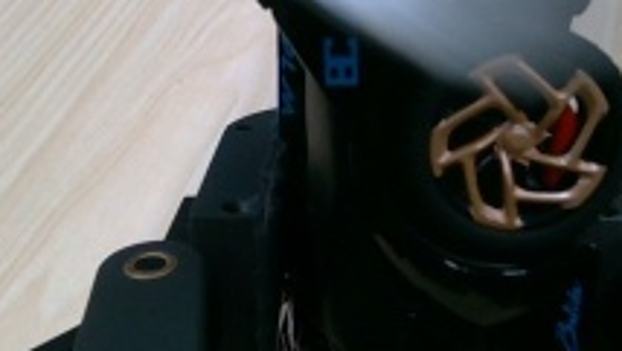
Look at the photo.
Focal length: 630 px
<question>In this picture, how far from the camera is point (24, 10)? Measure in centimetres. Number only.</question>
<answer>27.2</answer>
<question>In this picture, how far from the camera is point (149, 160)? Measure in centimetres. Number only.</question>
<answer>22.1</answer>
<question>In this picture, how far from the camera is point (94, 76)? Measure in centimetres. Number only.</question>
<answer>24.6</answer>
<question>In this picture, how far from the camera is point (408, 213)? Measure in centimetres. Number only.</question>
<answer>6.8</answer>
<question>In this picture, how far from the camera is point (140, 100)? Measure in centimetres. Number only.</question>
<answer>23.6</answer>
<question>In this picture, how far from the camera is point (135, 282)? Measure in centimetres. Number only.</question>
<answer>7.0</answer>
<question>Quick one: depth of point (15, 53)? Measure in centimetres. Number only.</question>
<answer>25.8</answer>
